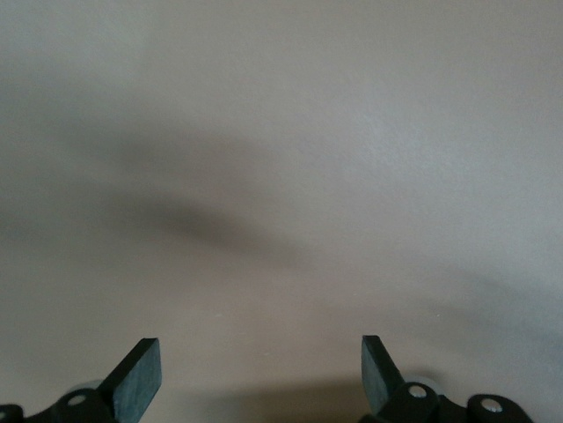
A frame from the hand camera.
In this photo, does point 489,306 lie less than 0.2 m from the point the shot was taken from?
No
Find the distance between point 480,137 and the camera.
0.300 m
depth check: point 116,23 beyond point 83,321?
No
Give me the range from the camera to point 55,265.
0.307 m
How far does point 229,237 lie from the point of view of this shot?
0.309 m
